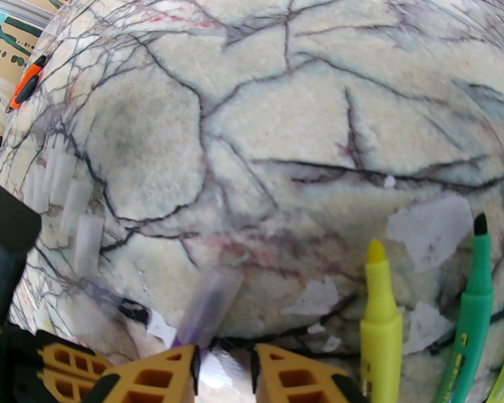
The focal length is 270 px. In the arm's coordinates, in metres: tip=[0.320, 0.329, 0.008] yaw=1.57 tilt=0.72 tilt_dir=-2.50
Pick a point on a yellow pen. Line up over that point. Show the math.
Yellow pen: at (382, 322)
Spot straight below the gripper: (243, 327)
Error right in the picture ≈ 0.053 m
Error up in the picture ≈ 0.009 m
Picture right, in the arm's axes = (cos(yaw), sin(yaw)) = (cos(1.57), sin(1.57)) = (0.001, 1.000)
Picture up, in the arm's axes = (-sin(yaw), cos(yaw)) = (-1.000, 0.001)
Move = error right × picture right + error up × picture up = 0.053 × (0.001, 1.000) + 0.009 × (-1.000, 0.001) = (-0.009, 0.053) m
New position = tip + move = (0.320, 0.329) + (-0.009, 0.053) = (0.311, 0.382) m
Length of the move = √((-0.009)² + 0.053²) = 0.054 m
Lined up to begin with (within 0.02 m)? 0.054 ≥ 0.02, so no
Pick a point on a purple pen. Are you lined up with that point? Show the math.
Purple pen: at (219, 283)
Spot straight below the gripper: (243, 327)
Error right in the picture ≈ -0.006 m
Error up in the picture ≈ 0.020 m
Picture right, in the arm's axes = (cos(yaw), sin(yaw)) = (cos(1.57), sin(1.57)) = (0.001, 1.000)
Picture up, in the arm's axes = (-sin(yaw), cos(yaw)) = (-1.000, 0.001)
Move = error right × picture right + error up × picture up = -0.006 × (0.001, 1.000) + 0.020 × (-1.000, 0.001) = (-0.020, -0.006) m
New position = tip + move = (0.320, 0.329) + (-0.020, -0.006) = (0.300, 0.323) m
Length of the move = √((-0.020)² + (-0.006)²) = 0.021 m
Lined up (within 0.02 m)? 0.021 ≥ 0.02, so no
